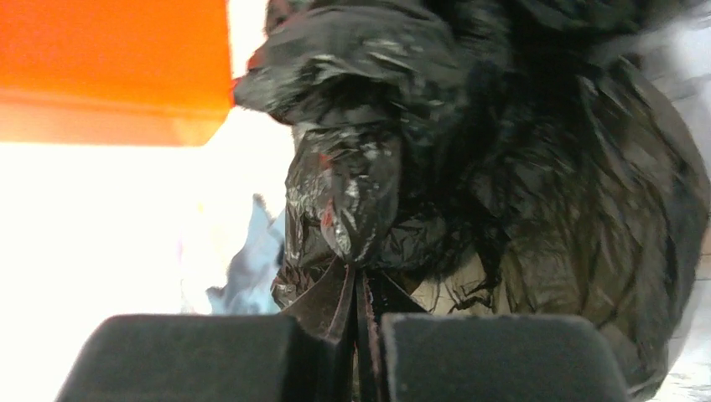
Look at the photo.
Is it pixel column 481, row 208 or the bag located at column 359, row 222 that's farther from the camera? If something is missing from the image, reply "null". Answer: pixel column 481, row 208
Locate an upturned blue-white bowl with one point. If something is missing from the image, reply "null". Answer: null
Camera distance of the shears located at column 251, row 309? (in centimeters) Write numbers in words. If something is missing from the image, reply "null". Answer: null
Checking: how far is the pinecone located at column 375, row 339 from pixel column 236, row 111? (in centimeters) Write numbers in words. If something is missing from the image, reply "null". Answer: null
